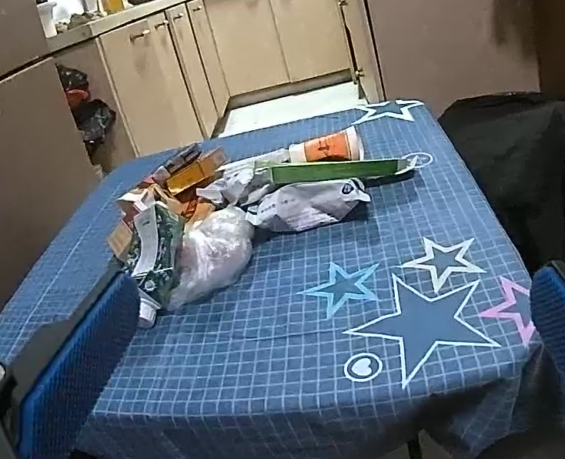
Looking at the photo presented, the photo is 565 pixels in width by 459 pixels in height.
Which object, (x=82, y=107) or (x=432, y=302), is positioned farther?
(x=82, y=107)

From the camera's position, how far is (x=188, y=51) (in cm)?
213.9

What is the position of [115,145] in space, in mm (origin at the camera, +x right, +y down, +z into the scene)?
(-547, -255, 1458)

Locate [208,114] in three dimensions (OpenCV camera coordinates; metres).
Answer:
(-0.385, -0.575, 2.340)

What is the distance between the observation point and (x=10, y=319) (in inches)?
20.16

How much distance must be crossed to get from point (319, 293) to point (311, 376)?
0.095 m

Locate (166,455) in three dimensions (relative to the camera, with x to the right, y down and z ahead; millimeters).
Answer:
(-106, 204, 379)

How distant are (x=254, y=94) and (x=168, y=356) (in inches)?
105.05

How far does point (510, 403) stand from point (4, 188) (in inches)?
33.07

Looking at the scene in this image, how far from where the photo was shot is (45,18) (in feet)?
4.186

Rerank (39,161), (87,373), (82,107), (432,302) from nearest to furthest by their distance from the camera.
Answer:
(87,373) → (432,302) → (39,161) → (82,107)

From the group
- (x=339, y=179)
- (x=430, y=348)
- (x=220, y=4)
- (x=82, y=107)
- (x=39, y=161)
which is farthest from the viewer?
(x=220, y=4)

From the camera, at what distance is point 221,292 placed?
463mm

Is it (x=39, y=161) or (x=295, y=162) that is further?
(x=39, y=161)

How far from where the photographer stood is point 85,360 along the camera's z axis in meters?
0.096

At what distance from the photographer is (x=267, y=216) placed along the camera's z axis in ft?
1.617

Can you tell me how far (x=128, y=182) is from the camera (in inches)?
31.01

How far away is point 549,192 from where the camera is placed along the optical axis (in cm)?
91.4

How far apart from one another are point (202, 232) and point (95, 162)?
1.159 m

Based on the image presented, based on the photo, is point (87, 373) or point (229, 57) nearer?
point (87, 373)

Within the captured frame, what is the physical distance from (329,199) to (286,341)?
17.3cm

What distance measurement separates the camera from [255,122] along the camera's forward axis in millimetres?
2573

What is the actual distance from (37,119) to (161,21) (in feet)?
3.938
